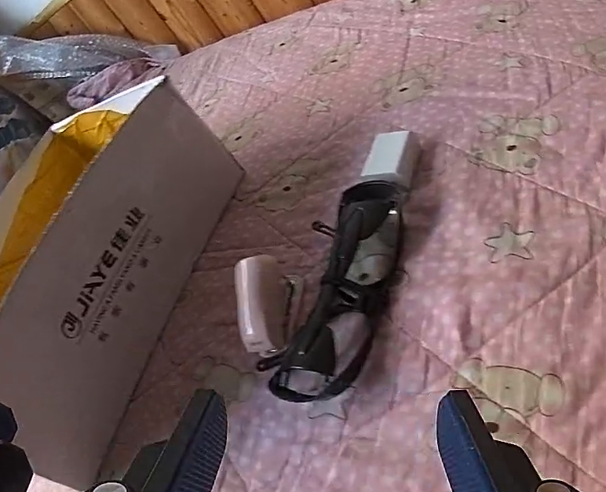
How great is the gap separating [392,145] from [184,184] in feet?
0.537

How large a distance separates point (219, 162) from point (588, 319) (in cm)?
31.0

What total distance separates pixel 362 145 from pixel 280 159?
0.263 feet

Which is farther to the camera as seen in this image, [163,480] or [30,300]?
[30,300]

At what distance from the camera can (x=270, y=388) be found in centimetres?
25.4

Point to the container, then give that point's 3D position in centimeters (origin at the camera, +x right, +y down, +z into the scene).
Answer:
[111,277], at (-13.5, 2.1, 32.2)

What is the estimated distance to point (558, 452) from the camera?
176mm

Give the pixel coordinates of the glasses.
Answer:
(339, 308)

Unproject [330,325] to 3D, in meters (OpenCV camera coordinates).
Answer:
(0.015, 0.043, 0.259)

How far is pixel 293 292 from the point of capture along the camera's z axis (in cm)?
31.3

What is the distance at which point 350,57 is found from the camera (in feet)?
1.569

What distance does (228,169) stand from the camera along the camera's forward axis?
0.414 metres

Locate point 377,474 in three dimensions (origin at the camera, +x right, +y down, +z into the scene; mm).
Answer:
(35, 111, 214)

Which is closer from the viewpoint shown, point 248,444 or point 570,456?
point 570,456

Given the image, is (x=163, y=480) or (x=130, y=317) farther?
(x=130, y=317)

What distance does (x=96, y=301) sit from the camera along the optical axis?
31.1 cm

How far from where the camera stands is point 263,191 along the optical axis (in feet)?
1.330

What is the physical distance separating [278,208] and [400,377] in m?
0.184

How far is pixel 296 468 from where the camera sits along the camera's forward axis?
237 millimetres
